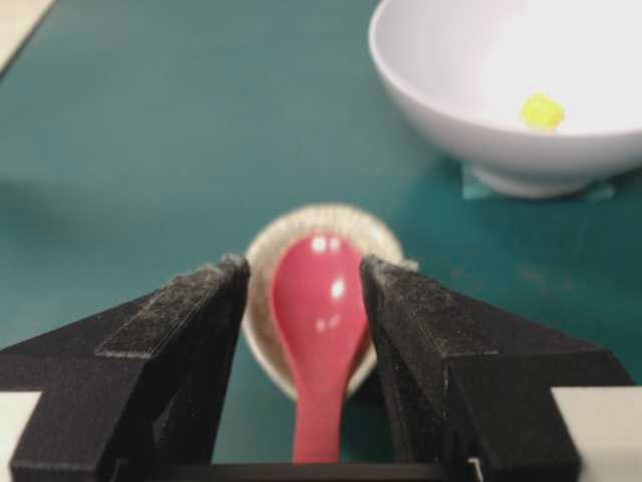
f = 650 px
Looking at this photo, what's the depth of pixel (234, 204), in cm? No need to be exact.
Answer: approx. 32 centimetres
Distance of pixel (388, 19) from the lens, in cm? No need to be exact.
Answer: approx. 29 centimetres
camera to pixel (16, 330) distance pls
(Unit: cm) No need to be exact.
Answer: approx. 28 centimetres
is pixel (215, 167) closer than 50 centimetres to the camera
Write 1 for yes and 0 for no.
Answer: 1
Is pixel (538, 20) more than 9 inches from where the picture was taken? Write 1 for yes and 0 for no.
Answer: 1
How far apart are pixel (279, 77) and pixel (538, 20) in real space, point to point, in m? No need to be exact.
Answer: approx. 0.15 metres
